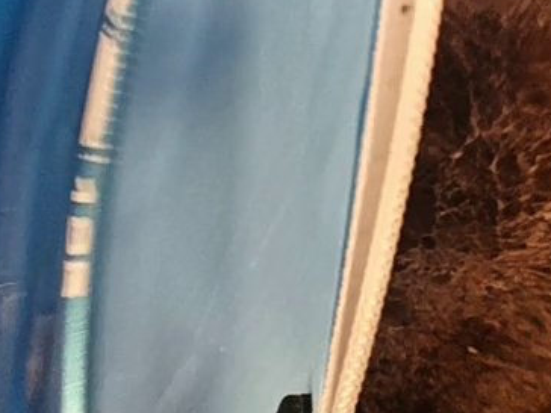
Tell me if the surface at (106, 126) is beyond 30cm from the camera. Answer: no
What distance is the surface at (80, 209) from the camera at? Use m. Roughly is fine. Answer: about 0.15m
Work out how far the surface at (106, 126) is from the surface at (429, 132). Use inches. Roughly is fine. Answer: about 4in
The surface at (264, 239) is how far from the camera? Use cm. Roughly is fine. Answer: about 13cm
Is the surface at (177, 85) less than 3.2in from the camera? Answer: no
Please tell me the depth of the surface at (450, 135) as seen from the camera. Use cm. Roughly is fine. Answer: about 12cm
